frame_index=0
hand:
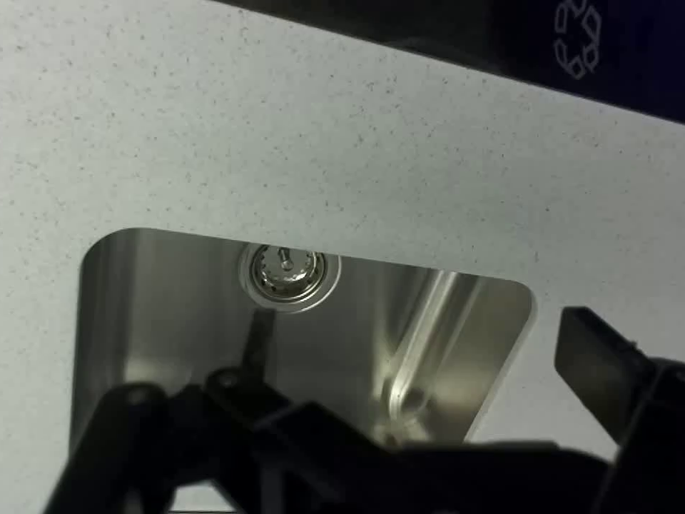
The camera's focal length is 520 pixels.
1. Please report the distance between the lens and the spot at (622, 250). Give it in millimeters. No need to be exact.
Somewhere near 460 millimeters.
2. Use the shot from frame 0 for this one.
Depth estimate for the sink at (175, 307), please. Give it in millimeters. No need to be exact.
About 574 millimeters.
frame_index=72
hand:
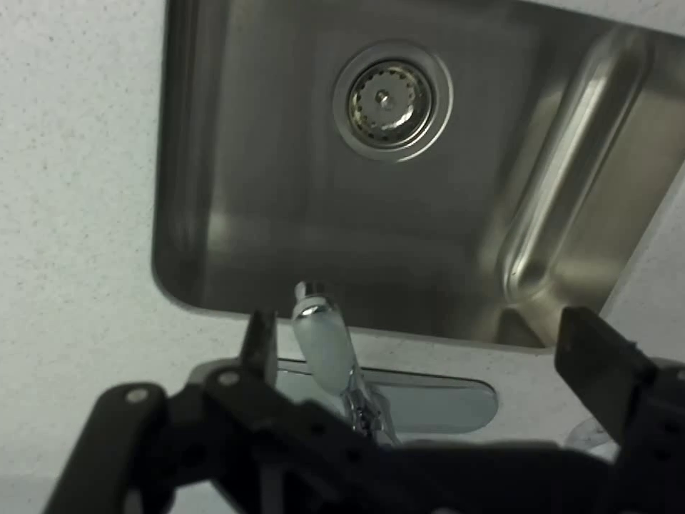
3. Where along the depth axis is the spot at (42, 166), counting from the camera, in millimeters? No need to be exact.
Looks like 341 millimeters.
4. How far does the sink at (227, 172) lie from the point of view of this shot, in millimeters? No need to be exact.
That's 516 millimeters.
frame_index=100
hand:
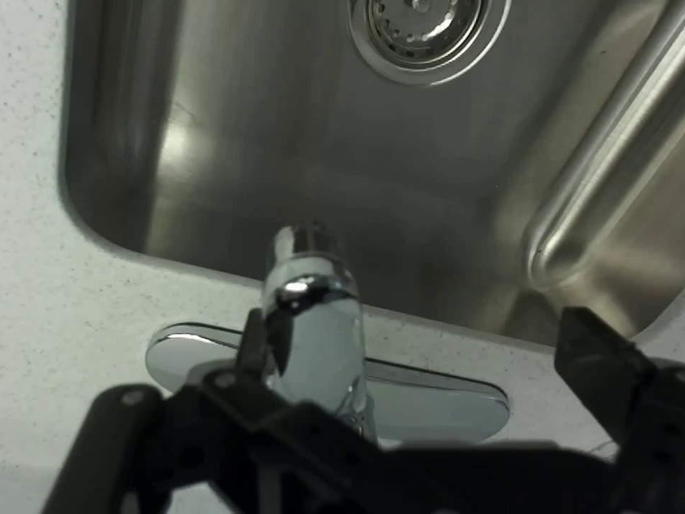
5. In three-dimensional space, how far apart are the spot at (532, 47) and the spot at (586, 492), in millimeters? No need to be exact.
Approximately 383 millimeters.
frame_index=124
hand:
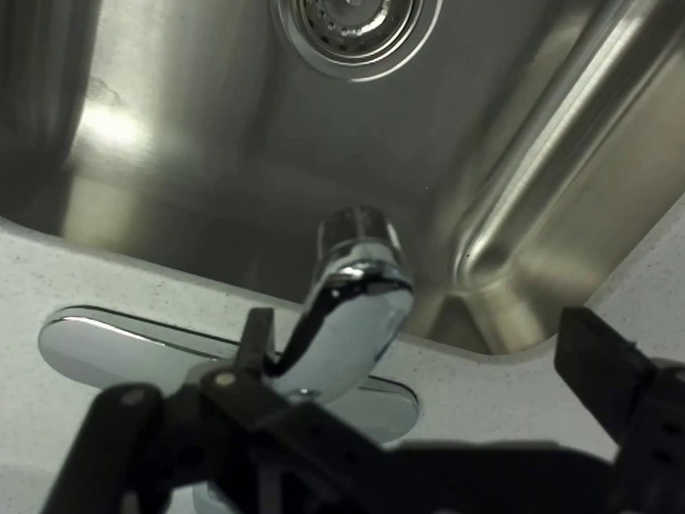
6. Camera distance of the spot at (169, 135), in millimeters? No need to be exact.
About 400 millimeters from the camera.
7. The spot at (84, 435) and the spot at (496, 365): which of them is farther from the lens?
Looks like the spot at (496, 365).
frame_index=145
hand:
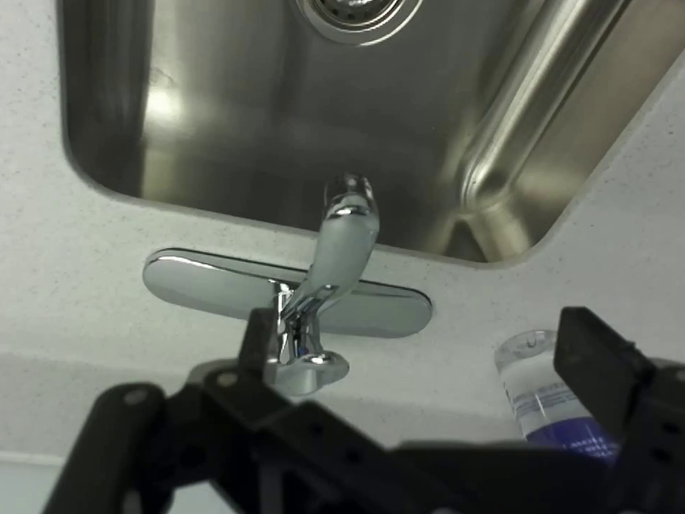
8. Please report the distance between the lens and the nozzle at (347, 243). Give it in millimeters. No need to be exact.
About 239 millimeters.
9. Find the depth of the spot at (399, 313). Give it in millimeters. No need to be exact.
474 millimeters or so.
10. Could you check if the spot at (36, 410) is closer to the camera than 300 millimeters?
No.
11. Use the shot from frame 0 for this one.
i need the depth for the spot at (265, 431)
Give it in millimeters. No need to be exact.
Looks like 92 millimeters.
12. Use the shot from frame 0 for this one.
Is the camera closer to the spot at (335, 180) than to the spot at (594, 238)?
Yes.
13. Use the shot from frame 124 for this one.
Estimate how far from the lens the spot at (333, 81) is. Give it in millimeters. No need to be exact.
400 millimeters, roughly.
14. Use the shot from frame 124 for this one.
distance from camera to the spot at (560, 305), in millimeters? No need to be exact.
About 379 millimeters.
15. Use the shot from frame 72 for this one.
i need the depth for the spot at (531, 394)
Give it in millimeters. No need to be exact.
Somewhere near 496 millimeters.
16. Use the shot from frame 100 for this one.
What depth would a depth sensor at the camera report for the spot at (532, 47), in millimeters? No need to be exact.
Roughly 401 millimeters from the viewpoint.
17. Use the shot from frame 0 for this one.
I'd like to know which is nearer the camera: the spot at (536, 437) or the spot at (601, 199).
The spot at (601, 199) is nearer the lens.
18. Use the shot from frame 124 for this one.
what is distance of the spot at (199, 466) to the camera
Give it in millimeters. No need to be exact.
That's 114 millimeters.
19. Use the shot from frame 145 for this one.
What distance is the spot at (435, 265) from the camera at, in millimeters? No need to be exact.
I'd estimate 451 millimeters.
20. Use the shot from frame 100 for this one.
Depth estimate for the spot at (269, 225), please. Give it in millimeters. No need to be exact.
417 millimeters, roughly.
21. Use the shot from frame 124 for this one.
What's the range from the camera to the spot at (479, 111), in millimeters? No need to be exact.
That's 423 millimeters.
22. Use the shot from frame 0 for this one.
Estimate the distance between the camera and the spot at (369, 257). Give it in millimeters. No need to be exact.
The spot at (369, 257) sits about 408 millimeters away.
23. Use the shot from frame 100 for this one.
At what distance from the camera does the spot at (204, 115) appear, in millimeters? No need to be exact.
Roughly 397 millimeters from the viewpoint.
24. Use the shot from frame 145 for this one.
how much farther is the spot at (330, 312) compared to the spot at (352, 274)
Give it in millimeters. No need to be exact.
About 202 millimeters further away.
